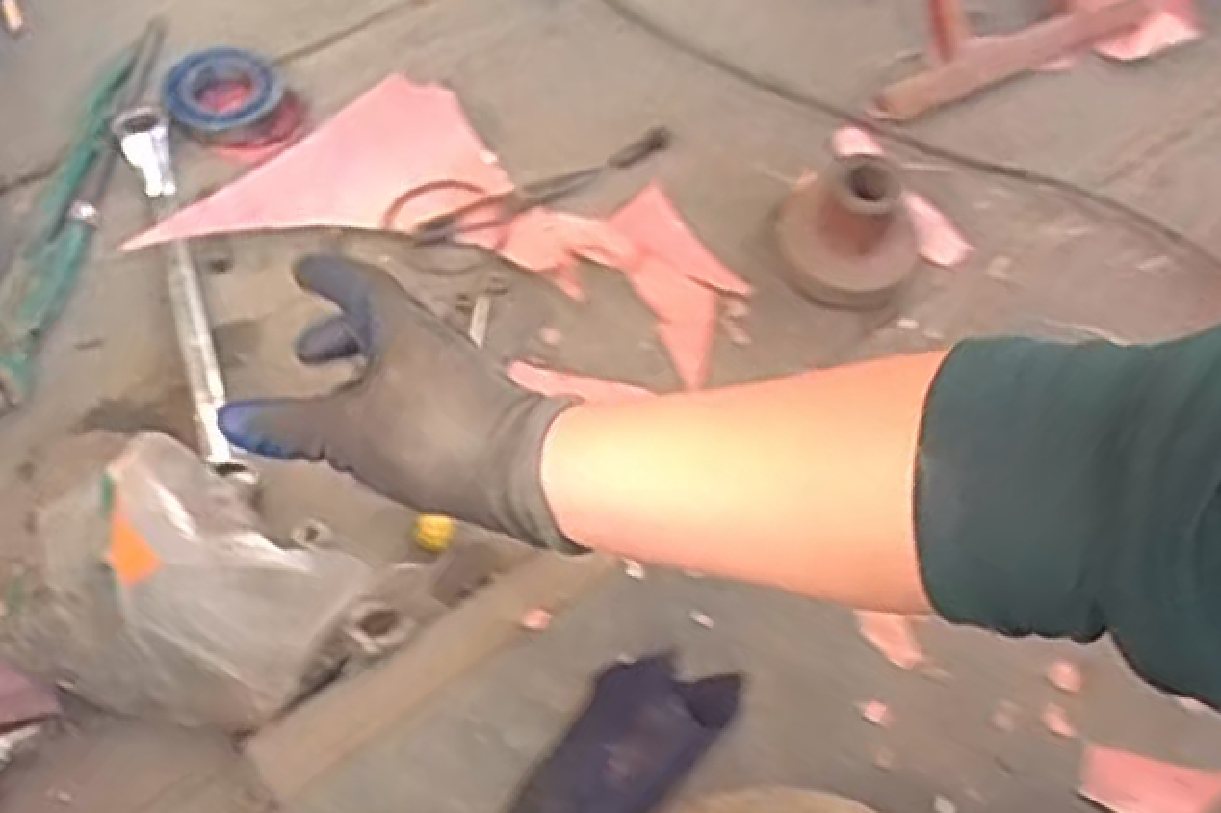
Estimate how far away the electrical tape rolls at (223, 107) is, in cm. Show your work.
Opposite edges: (159, 103), (301, 103)
True size ≈ 12.2 cm
Size in the image = 301 − 159 = 142 px
Focal length ≈ 1220 px
Depth = focal length × true size / size in the image = 1220 × 12.2 / 142 = 104.8 cm
